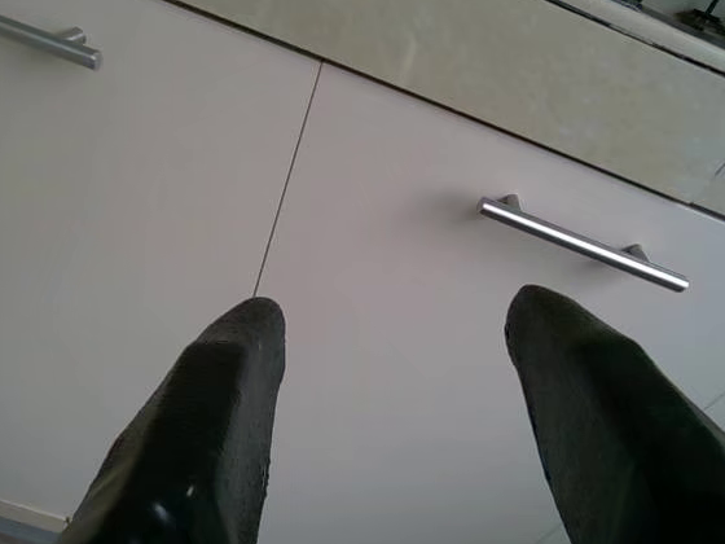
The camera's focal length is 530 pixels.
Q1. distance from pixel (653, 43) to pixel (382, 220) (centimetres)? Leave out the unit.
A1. 19

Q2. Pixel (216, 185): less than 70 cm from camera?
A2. yes

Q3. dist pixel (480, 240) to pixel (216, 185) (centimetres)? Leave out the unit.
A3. 19

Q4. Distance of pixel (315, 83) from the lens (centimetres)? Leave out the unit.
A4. 32

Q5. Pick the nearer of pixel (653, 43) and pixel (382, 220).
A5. pixel (653, 43)

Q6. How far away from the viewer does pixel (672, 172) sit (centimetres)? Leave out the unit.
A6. 32

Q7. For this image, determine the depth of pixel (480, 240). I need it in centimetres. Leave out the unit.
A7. 37

